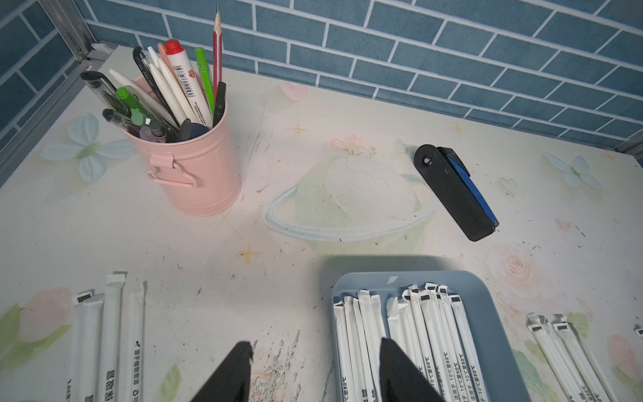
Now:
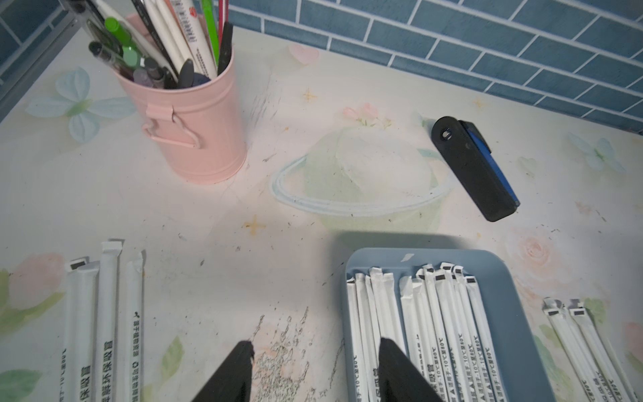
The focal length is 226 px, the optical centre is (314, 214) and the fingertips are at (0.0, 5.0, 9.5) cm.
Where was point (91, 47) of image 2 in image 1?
[104, 114]
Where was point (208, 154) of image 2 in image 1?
[204, 191]
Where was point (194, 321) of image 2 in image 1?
[191, 348]
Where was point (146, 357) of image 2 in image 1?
[146, 384]
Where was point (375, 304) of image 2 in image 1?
[363, 326]
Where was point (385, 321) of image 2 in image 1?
[373, 342]
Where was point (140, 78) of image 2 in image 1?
[145, 134]
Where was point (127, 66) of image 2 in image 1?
[134, 124]
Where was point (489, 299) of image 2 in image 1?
[473, 317]
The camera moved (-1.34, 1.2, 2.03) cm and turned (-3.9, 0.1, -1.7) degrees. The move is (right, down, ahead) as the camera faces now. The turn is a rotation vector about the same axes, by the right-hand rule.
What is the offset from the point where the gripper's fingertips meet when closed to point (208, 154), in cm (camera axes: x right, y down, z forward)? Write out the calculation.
Match in image 1: (204, 191)
Lens distortion: small, but non-square pixels can throw off triangulation
Depth by eye ≈ 22.5 cm
Right of the camera ≈ -10.6 cm
Down from the camera ≈ -5.6 cm
From the fingertips = (right, down, depth) - fingertips = (-10.6, -5.6, 22.5) - (0.0, 5.0, 9.5) = (-10.6, -10.6, 13.0) cm
Between the fingers? no
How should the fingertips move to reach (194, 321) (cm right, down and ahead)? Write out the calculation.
Match in image 1: (191, 348)
Lens distortion: small
Without the rotation = (191, 348) rotated by (3.9, -0.1, 1.7) degrees = (191, 325)
Parallax in y = 325 - 321 = 4 px, too small to triangulate
Depth by eye ≈ 20.9 cm
Right of the camera ≈ -11.1 cm
Down from the camera ≈ 9.2 cm
From the fingertips = (right, down, depth) - fingertips = (-11.1, 9.2, 20.9) - (0.0, 5.0, 9.5) = (-11.1, 4.2, 11.4) cm
Between the fingers? no
